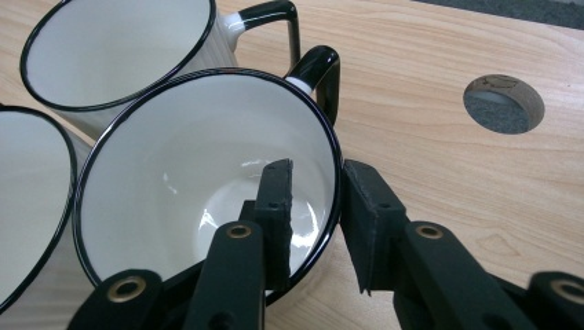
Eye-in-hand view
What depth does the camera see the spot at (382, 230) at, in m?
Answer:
Roughly 0.072m.
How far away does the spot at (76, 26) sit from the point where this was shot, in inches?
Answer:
About 5.8in.
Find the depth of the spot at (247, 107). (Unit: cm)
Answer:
Close to 10.4cm.
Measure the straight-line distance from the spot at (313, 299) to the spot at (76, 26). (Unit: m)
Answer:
Roughly 0.187m.
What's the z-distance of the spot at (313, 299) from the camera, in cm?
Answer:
It's about 16.3cm away.
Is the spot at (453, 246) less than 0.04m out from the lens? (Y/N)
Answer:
N.
